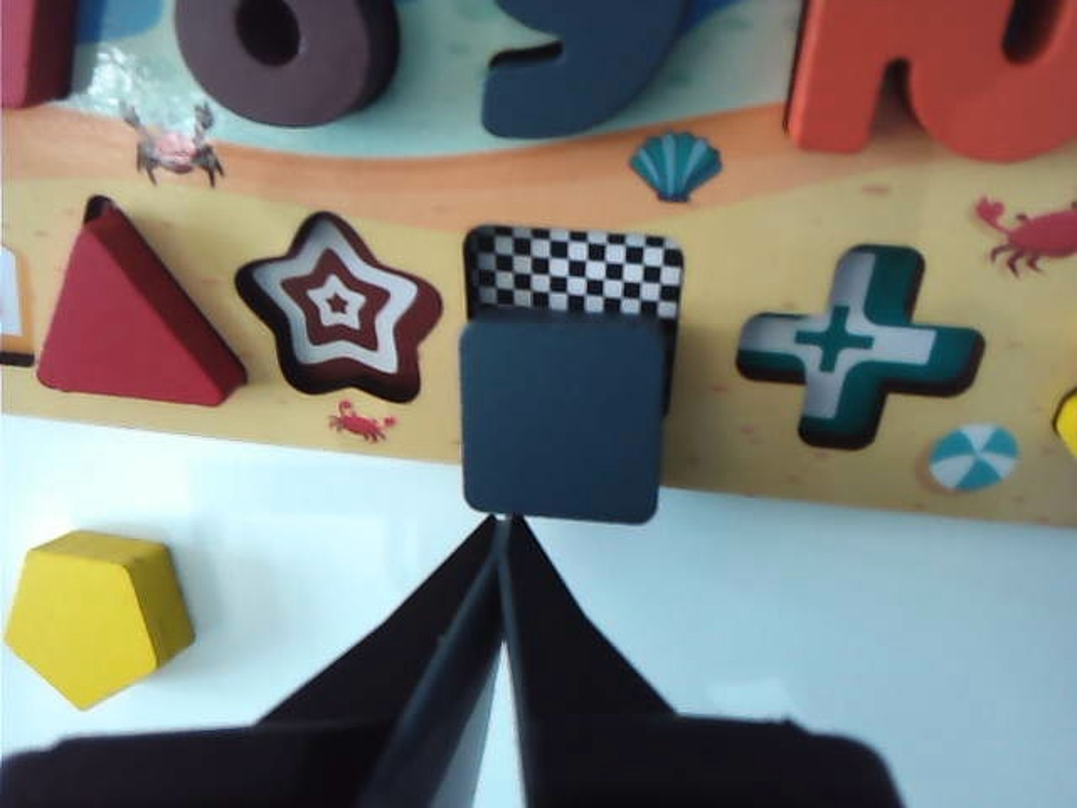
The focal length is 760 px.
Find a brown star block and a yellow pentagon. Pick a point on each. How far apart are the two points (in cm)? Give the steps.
Brown star block: pixel (349, 318), depth ≈ 14.0 cm
Yellow pentagon: pixel (98, 618), depth ≈ 16.4 cm
Offset in the image plane ≈ 8.5 cm
Depth offset = 16.4 − 14.0 = 2.4 cm
Distance = √(offset in the image plane² + depth offset²) = √(8.5² + 2.4²) = 8.8 cm
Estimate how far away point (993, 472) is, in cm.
13.4
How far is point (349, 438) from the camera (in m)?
0.151
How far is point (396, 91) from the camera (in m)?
0.114
